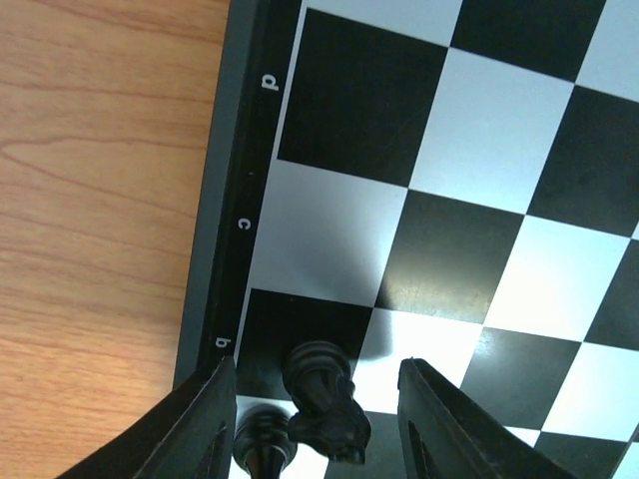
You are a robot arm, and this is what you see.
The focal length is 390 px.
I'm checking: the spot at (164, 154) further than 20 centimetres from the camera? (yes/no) No
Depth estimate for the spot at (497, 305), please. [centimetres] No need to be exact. About 10 centimetres
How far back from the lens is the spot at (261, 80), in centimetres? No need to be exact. About 8 centimetres
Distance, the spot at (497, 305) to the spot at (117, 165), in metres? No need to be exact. About 0.11 metres
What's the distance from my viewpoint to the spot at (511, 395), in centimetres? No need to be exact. About 11 centimetres
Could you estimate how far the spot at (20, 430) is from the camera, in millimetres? About 119 millimetres
